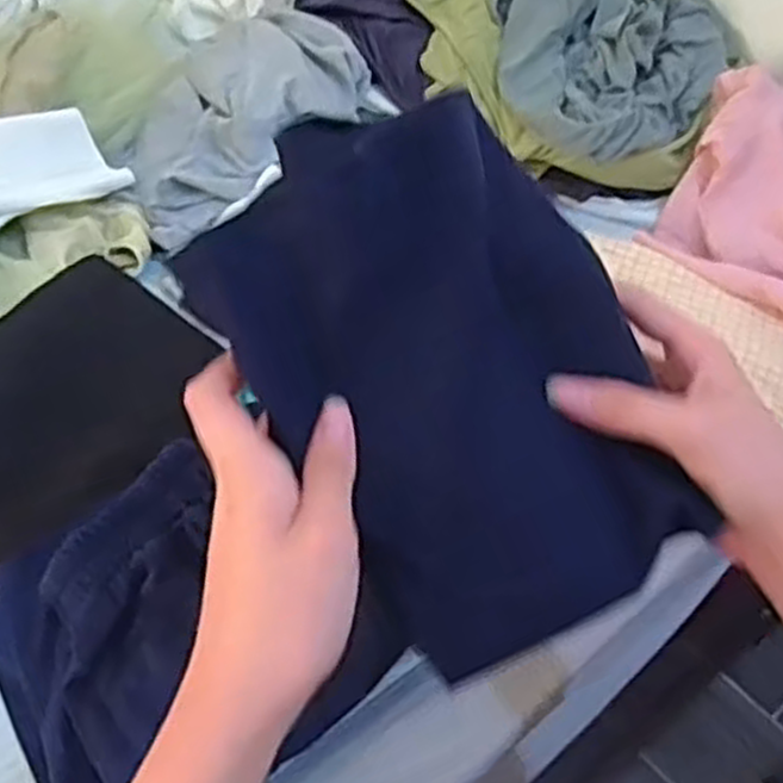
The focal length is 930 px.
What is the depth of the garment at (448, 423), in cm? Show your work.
Opposite edges: (310, 125), (624, 599)
Real span ≈ 22.0 cm
Apparent span = √((624 − 310)² + (599 − 125)²) = 569 px
Distance = focal length × real span ÷ apparent span = 930 × 22.0 ÷ 569 = 36.0 cm
